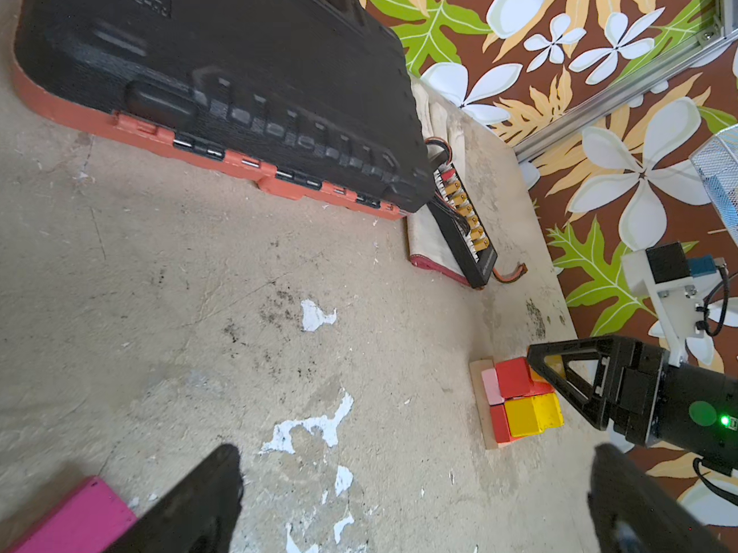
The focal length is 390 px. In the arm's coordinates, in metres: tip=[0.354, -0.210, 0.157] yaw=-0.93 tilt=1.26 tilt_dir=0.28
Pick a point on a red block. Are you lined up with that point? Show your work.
Red block: pixel (515, 377)
Going straight down, the gripper lands at: (172, 514)
Offset right in the image ≈ 0.236 m
Offset up in the image ≈ 0.104 m
Image right, in the arm's axes = (cos(yaw), sin(yaw)) = (cos(-0.93), sin(-0.93)) = (0.598, -0.802)
Image up, in the arm's axes = (-sin(yaw), cos(yaw)) = (0.802, 0.598)
Move = offset right * image right + offset up * image up = 0.236 * (0.598, -0.802) + 0.104 * (0.802, 0.598) = (0.225, -0.127) m
Goal = tip + move = (0.354, -0.210) + (0.225, -0.127) = (0.579, -0.337) m
Distance to move = sqrt(0.225^2 + (-0.127)^2) = 0.258 m
Lined up (within 0.02 m)? 0.258 >= 0.02, so no
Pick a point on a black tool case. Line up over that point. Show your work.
Black tool case: pixel (177, 32)
Going straight down, the gripper lands at: (172, 514)
Offset right in the image ≈ -0.087 m
Offset up in the image ≈ 0.183 m
Image right, in the arm's axes = (cos(yaw), sin(yaw)) = (cos(-0.93), sin(-0.93)) = (0.598, -0.802)
Image up, in the arm's axes = (-sin(yaw), cos(yaw)) = (0.802, 0.598)
Move = offset right * image right + offset up * image up = -0.087 * (0.598, -0.802) + 0.183 * (0.802, 0.598) = (0.095, 0.179) m
Goal = tip + move = (0.354, -0.210) + (0.095, 0.179) = (0.449, -0.031) m
Distance to move = sqrt(0.095^2 + 0.179^2) = 0.203 m
Already lined up (within 0.02 m)? 0.203 >= 0.02, so no
